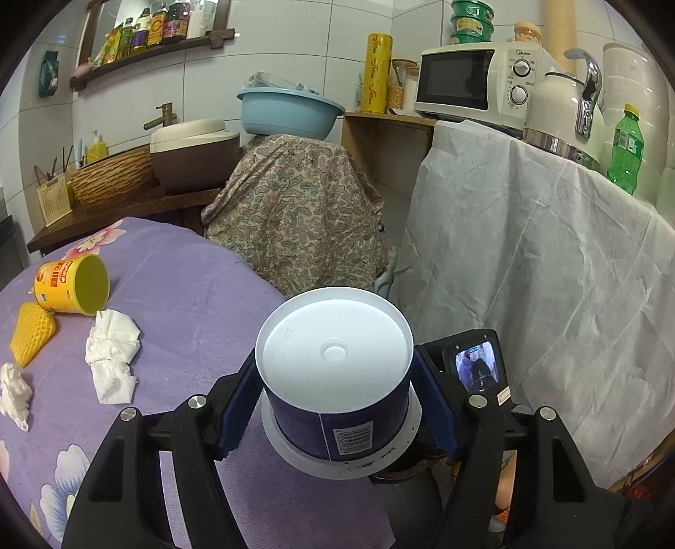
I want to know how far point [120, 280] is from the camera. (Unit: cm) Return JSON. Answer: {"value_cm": 24.0}
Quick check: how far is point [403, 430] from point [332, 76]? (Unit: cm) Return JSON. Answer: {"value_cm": 118.4}
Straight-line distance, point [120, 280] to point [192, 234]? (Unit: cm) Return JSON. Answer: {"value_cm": 12.9}
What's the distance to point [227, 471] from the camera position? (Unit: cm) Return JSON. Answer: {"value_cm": 11.9}
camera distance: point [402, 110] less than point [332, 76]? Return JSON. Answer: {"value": true}
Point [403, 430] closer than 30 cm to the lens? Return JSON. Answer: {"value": true}
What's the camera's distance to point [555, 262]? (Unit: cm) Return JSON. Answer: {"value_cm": 27.9}
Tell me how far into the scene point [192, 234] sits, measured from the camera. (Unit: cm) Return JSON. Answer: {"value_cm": 33.1}
